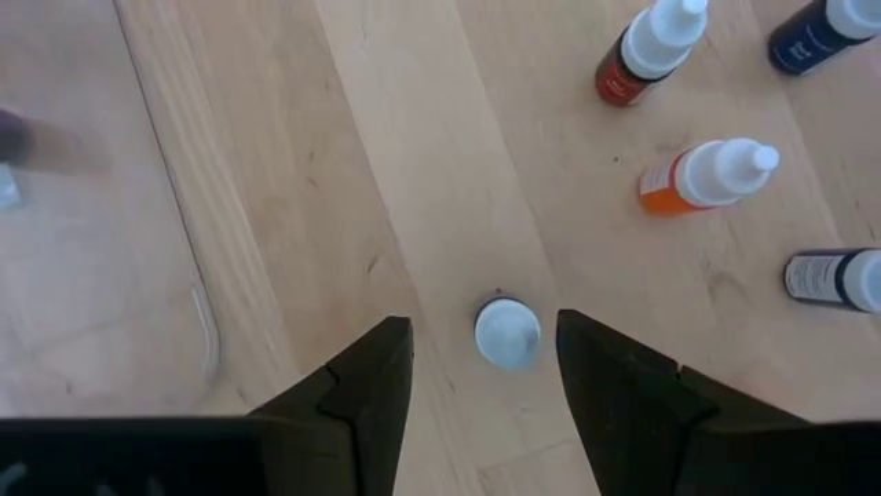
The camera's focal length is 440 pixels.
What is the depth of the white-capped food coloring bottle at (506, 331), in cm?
11.6
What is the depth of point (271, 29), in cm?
15.8
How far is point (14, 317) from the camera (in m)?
0.160
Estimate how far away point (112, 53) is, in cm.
16.2
